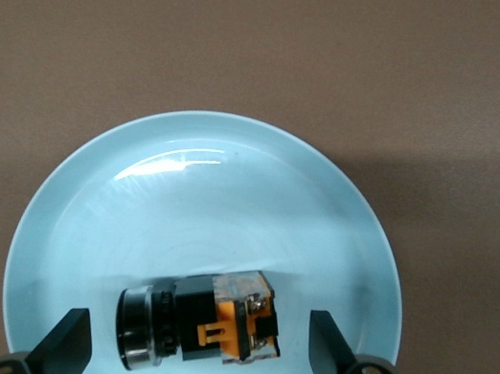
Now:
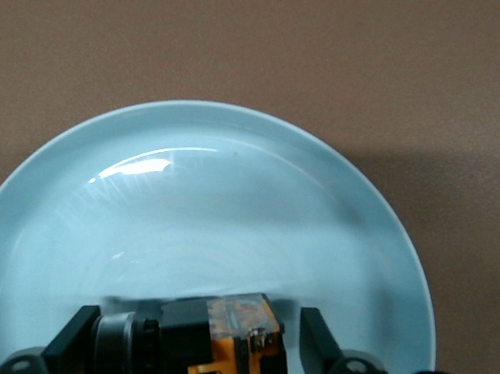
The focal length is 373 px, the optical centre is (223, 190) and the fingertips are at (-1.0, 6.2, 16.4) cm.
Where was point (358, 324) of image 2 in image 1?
[340, 296]
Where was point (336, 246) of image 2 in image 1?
[322, 232]
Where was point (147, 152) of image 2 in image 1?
[162, 153]
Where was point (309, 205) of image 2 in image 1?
[300, 198]
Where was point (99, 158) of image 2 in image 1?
[121, 159]
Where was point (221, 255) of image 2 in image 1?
[225, 239]
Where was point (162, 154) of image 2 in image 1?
[175, 155]
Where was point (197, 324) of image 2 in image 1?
[204, 293]
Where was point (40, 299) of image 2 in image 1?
[73, 277]
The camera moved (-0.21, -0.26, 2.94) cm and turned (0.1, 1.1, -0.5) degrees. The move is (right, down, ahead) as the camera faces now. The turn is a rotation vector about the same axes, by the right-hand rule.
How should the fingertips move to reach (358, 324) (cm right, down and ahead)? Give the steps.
Same point in image 1: (340, 296)
Lens distortion: small
With the camera's turn undone = (340, 296) rotated by (-0.1, -1.1, 0.5) degrees = (331, 297)
Shift in x = 331 - 358 = -27 px
Pixels from centre = 331 - 223 = 108 px
Depth = (focal length × move right - pixels from centre × move ahead) / shift = (373 × (-0.21) - 108 × 2.94) / (-27) = (-78.33 - 317.52) / (-27) = -395.85 / (-27) = 14.7 cm
Right of the camera = (x - centre x) × depth / focal length = (358 - 223) × 14.7 / 373 = 5.3 cm
Down from the camera = (y - centre y) × depth / focal length = (324 - 190) × 14.7 / 373 = 5.3 cm
Offset = (right, down, depth) - fingertips = (5.3, 5.3, 14.7) - (-1.0, 6.2, 16.4) = (6.3, -0.9, -1.7) cm
Between the fingers? no
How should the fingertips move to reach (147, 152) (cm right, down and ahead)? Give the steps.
Same point in image 1: (162, 153)
Lens distortion: small
With the camera's turn undone = (162, 153) rotated by (-0.1, -1.1, 0.5) degrees = (155, 153)
Shift in x = 155 - 147 = 8 px, too small to triangulate
Depth ≈ 14.7 cm
Right of the camera = (x - centre x) × depth / focal length = (147 - 223) × 14.7 / 373 = -3.0 cm
Down from the camera = (y - centre y) × depth / focal length = (152 - 190) × 14.7 / 373 = -1.5 cm
Offset = (right, down, depth) - fingertips = (-3.0, -1.5, 14.7) - (-1.0, 6.2, 16.4) = (-2.0, -7.7, -1.7) cm
Between the fingers? no
